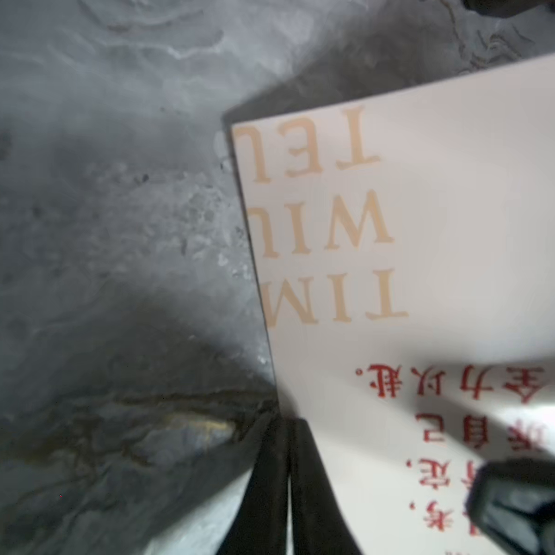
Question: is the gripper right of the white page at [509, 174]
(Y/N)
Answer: N

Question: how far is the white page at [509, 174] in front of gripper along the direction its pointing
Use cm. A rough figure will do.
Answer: roughly 1 cm

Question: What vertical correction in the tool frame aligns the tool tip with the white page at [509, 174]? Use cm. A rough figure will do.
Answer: up by 7 cm

